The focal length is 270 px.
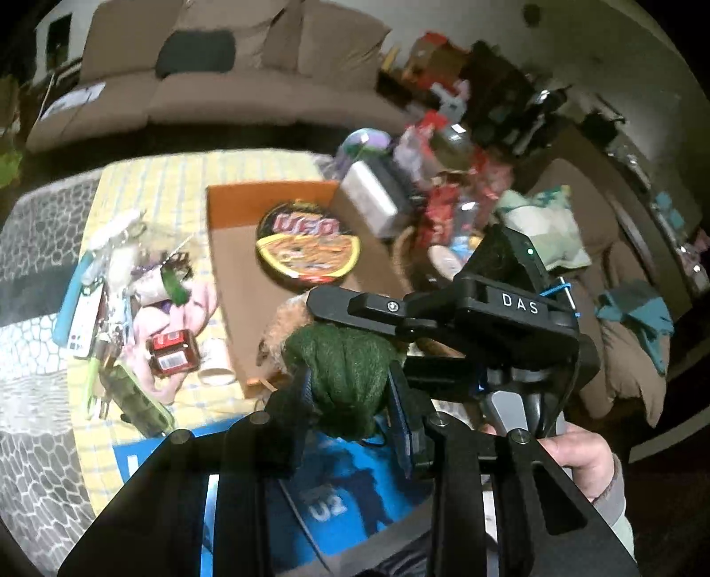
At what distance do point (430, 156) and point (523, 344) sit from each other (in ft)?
1.616

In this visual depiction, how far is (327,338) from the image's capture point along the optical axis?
12.3 centimetres

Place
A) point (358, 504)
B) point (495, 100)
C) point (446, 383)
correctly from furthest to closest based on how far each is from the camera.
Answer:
point (495, 100)
point (358, 504)
point (446, 383)

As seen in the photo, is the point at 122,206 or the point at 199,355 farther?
the point at 122,206

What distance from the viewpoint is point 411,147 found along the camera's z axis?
550mm

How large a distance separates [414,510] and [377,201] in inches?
20.40

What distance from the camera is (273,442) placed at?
0.231 feet

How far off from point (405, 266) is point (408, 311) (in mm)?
416

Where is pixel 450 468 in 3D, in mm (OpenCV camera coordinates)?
(27, 45, 57)

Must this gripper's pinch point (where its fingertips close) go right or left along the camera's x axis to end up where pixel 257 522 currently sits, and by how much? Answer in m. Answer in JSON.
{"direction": "left", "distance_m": 0.020}

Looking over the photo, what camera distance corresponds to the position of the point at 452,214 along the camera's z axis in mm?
507

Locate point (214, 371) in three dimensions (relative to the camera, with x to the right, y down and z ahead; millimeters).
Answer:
(-163, 92, 294)

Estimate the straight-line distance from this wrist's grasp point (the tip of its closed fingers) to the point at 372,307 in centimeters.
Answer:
3.1

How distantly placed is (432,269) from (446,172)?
0.176m

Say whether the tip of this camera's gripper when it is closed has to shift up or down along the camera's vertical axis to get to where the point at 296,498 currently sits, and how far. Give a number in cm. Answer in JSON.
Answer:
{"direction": "down", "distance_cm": 17.9}

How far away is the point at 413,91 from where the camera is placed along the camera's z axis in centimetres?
119.6

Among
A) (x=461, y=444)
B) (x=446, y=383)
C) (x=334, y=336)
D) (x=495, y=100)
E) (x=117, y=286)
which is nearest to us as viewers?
(x=461, y=444)

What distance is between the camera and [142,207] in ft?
1.283

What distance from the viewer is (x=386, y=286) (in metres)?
0.430

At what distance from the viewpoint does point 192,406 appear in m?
0.283

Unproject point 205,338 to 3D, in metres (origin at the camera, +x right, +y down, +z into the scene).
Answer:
(-0.197, 0.059, 0.337)

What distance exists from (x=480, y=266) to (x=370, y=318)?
10.0 centimetres

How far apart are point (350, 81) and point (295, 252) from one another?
4.753 feet

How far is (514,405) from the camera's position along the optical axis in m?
0.130

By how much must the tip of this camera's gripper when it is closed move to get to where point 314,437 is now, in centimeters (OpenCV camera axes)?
(-3.7, 12.2, 14.1)

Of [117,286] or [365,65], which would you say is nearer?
[117,286]

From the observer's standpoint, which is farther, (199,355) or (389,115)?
(389,115)
